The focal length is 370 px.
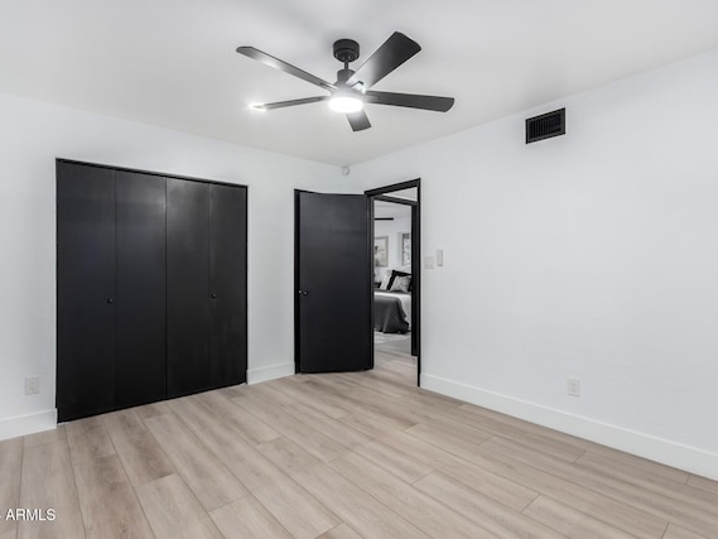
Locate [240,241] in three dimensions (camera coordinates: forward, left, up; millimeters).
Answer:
(3835, 1215, 287)

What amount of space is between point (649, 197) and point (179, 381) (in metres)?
3.98

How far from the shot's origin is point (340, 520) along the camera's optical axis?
5.89 feet

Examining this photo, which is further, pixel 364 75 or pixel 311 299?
pixel 311 299

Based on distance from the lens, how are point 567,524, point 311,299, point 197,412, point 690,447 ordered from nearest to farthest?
point 567,524 < point 690,447 < point 197,412 < point 311,299

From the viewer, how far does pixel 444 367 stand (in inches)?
140

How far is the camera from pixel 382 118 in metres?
3.11

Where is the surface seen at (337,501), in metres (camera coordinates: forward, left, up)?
(1.94, 0.11, -1.22)

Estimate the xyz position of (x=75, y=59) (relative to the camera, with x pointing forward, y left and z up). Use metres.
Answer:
(2.30, 1.72, 1.28)

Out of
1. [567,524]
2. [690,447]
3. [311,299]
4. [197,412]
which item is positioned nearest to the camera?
[567,524]

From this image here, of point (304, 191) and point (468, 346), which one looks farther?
point (304, 191)

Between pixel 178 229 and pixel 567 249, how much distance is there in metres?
3.30

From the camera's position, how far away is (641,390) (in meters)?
2.35

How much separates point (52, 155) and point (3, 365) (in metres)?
1.59

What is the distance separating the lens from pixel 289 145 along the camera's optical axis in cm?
389

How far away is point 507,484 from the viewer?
6.81 ft

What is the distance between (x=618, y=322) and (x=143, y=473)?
3163mm

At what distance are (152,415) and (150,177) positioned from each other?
202 centimetres

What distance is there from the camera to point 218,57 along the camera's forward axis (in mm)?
2229

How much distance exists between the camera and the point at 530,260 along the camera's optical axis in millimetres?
2917

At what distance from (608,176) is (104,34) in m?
3.20

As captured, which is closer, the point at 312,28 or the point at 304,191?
the point at 312,28

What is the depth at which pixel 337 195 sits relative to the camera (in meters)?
4.29
